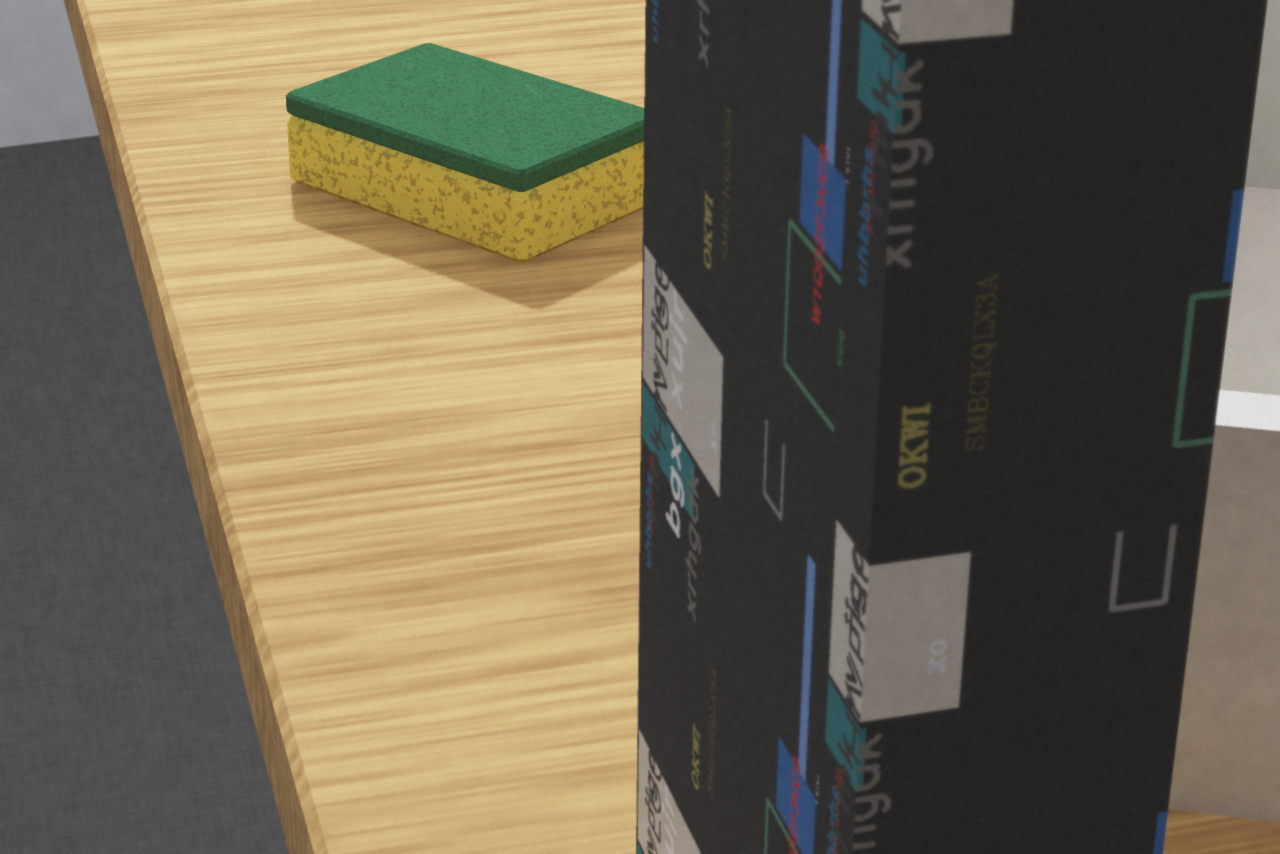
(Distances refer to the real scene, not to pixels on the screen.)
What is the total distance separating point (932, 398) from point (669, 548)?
99 mm

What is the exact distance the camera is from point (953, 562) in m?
0.299

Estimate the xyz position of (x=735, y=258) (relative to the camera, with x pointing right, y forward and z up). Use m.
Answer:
(0.012, 0.332, 0.021)

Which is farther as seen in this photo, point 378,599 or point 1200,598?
point 378,599

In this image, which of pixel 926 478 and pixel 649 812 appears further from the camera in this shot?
pixel 649 812

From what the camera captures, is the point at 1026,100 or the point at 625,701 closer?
the point at 1026,100

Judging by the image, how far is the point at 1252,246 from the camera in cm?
67.2

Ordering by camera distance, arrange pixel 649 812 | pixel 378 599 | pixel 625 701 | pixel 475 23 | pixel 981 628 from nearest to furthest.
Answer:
pixel 981 628
pixel 649 812
pixel 625 701
pixel 378 599
pixel 475 23

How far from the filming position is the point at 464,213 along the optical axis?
0.670m

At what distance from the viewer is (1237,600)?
17.32 inches

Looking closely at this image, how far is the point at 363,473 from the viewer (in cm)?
56.7

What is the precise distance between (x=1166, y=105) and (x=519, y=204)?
0.386m

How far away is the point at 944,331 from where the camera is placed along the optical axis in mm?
285

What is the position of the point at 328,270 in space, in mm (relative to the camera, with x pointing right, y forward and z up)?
(-77, 661, 39)

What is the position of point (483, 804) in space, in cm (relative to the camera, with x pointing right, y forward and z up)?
(-2.7, 46.0, -6.5)

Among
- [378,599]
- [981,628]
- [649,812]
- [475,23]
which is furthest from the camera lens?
[475,23]

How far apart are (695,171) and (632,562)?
199mm

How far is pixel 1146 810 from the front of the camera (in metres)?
0.324

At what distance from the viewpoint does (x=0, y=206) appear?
288.5 cm

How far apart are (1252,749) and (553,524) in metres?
0.159

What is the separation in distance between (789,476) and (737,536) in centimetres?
2.7

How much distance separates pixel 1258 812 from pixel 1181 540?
166 millimetres

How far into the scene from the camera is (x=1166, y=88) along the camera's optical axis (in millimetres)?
279
